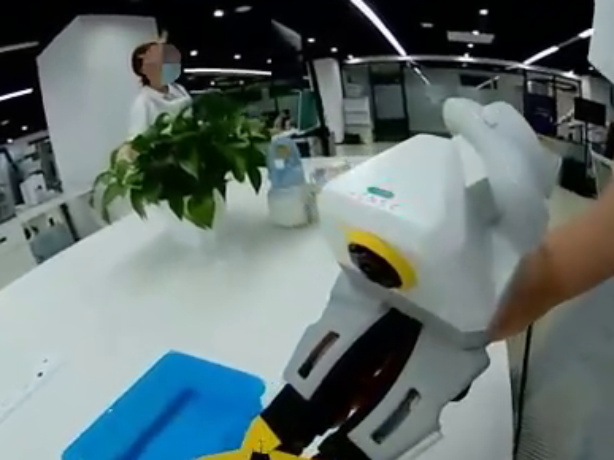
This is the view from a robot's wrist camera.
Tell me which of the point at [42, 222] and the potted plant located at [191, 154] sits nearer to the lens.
the potted plant located at [191, 154]
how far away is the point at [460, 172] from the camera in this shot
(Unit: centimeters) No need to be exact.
10 cm
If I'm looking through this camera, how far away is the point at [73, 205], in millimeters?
2918 mm
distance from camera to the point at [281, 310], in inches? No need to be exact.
18 in
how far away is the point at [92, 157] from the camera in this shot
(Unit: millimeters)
2531 mm
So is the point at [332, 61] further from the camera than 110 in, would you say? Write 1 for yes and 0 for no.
1
